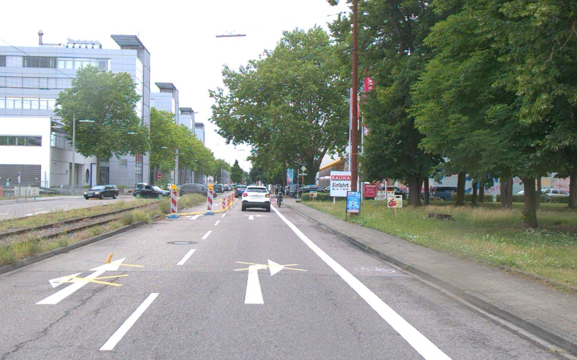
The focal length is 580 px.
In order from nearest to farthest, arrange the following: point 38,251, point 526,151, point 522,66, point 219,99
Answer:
point 38,251, point 522,66, point 526,151, point 219,99

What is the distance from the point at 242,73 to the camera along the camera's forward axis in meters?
72.4

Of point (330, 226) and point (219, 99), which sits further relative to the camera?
point (219, 99)

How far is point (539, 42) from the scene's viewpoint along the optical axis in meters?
16.6

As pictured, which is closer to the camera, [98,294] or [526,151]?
[98,294]

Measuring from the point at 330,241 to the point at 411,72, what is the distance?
21198 mm

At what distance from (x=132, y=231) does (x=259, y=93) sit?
52685mm

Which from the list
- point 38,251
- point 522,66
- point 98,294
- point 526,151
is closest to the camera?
point 98,294

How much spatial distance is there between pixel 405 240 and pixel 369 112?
26.4 metres

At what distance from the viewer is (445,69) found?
2182 centimetres

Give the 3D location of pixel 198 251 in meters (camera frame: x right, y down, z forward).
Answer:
(-2.20, 1.67, 14.17)

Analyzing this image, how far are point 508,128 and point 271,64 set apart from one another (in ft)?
197

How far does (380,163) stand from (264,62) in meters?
35.8

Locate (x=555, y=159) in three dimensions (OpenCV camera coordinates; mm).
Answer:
(7902, -584, 17301)

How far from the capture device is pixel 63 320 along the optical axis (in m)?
6.75

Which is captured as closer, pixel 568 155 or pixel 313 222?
pixel 568 155

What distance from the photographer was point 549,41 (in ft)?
53.8

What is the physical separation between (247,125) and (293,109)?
8.35m

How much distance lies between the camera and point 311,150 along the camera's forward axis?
7678 centimetres

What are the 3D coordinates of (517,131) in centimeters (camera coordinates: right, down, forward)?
(764, -154, 1958)

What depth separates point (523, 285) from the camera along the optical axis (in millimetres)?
9032

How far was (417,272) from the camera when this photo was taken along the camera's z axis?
11.3m

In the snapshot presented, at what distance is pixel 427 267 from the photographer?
11.6 metres
